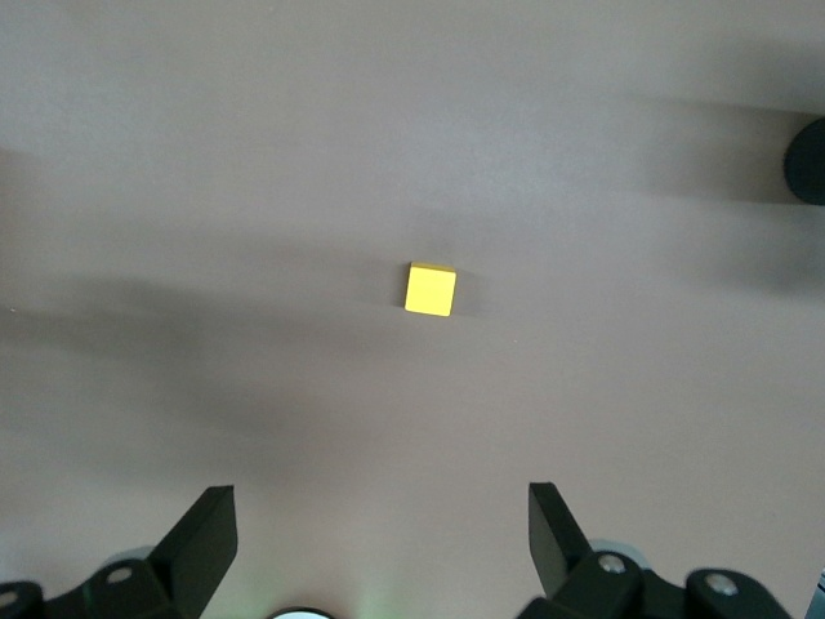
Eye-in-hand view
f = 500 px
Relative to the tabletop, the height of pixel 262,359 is 0.00 m.
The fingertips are 0.43 m off the tabletop.
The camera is 0.58 m above the tabletop.
